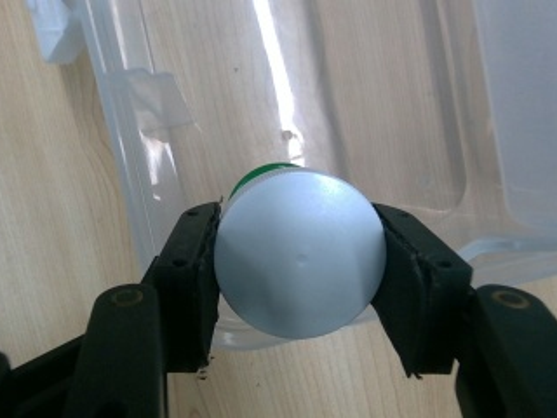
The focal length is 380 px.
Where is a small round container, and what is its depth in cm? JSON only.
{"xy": [298, 263], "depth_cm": 8.6}
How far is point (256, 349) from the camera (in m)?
0.233
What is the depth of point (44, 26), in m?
0.161
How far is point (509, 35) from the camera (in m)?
0.235
